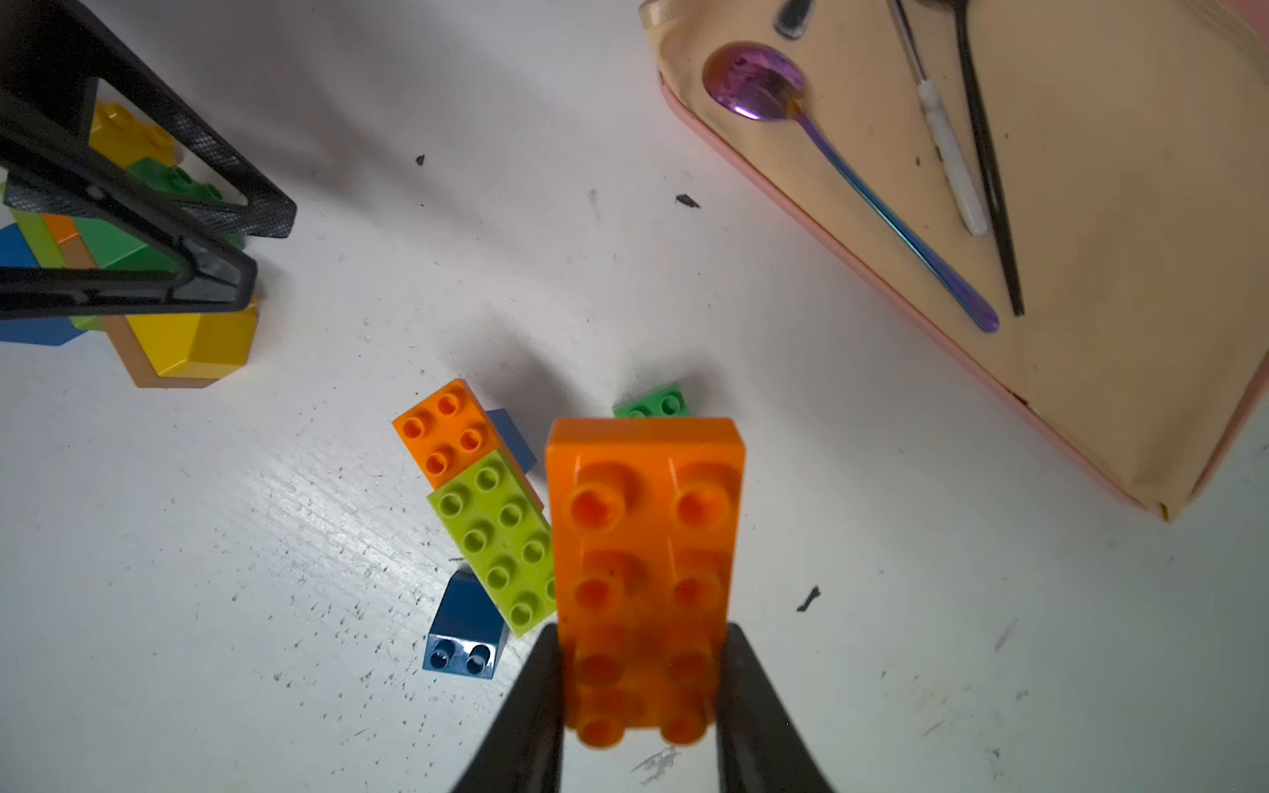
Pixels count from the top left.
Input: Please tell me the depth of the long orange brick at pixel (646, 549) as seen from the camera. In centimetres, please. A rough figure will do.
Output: It's roughly 8 centimetres from the lens.
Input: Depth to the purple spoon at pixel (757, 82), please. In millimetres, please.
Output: Roughly 230 millimetres.
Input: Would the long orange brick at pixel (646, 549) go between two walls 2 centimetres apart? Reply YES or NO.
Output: NO
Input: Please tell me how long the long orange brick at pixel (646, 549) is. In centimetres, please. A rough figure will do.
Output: My estimate is 6 centimetres.
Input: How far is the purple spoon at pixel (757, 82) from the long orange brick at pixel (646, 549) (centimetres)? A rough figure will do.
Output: It comes to 24 centimetres.
